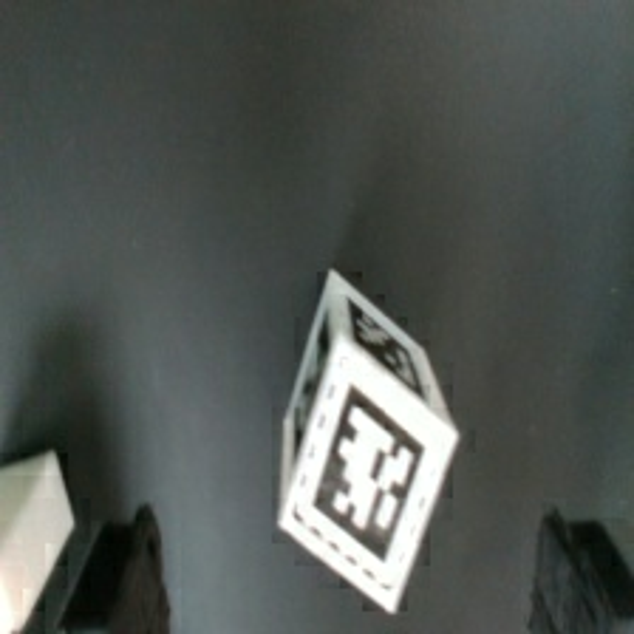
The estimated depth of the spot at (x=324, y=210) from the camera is 12.4 centimeters.
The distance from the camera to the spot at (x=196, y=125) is 12.0 centimeters.
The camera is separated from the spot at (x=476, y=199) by 12.4 centimeters.
